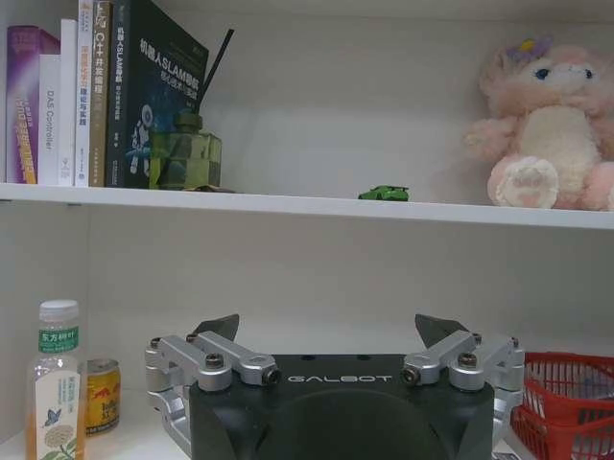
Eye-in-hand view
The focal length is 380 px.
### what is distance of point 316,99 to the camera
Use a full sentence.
The depth at point 316,99 is 64 centimeters.

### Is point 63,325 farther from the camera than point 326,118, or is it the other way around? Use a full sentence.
Between point 63,325 and point 326,118, the greater distance from the camera belongs to point 326,118.

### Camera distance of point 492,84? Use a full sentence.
By my estimate, point 492,84 is 57 centimeters from the camera.

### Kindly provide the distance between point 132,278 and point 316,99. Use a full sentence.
A string stretched from point 132,278 to point 316,99 would measure 44 centimeters.

